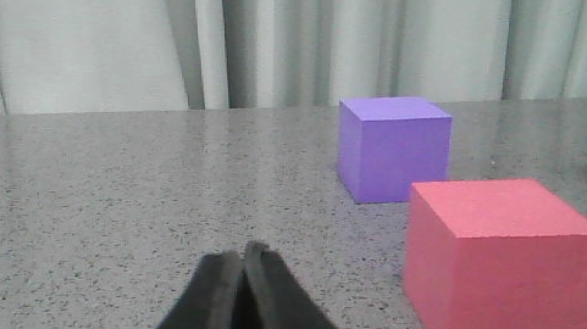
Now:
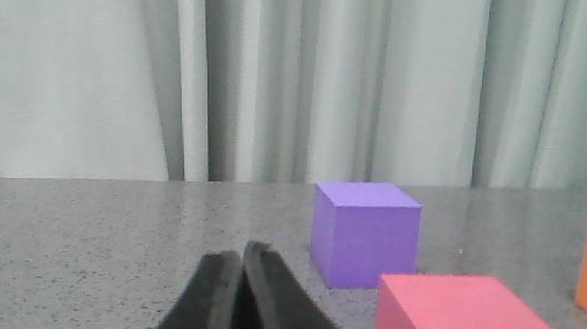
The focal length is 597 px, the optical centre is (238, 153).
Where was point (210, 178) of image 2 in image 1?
[231, 105]
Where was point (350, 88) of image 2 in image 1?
[373, 2]
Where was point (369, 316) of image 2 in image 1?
[400, 228]
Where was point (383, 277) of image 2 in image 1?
[414, 185]
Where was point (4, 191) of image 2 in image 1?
[25, 128]
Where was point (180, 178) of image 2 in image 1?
[200, 107]
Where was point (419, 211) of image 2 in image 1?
[449, 121]
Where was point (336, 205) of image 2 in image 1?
[362, 120]
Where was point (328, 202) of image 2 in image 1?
[354, 118]
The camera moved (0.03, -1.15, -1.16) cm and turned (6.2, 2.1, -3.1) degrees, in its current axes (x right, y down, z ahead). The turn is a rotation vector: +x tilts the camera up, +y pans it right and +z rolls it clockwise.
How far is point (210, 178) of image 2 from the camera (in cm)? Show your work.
In image 1: (231, 105)
Lens distortion: small
Without the rotation = (231, 105) rotated by (-6.2, -2.1, 3.1) degrees = (210, 169)
Disparity in y = 169 − 178 = -9 px, too small to triangulate
Estimated depth ≈ 70.5 cm
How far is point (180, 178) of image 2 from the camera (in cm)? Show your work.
In image 1: (200, 107)
Lens distortion: small
Without the rotation = (200, 107) rotated by (-6.2, -2.1, 3.1) degrees = (179, 169)
Disparity in y = 169 − 178 = -9 px, too small to triangulate
Estimated depth ≈ 69.2 cm
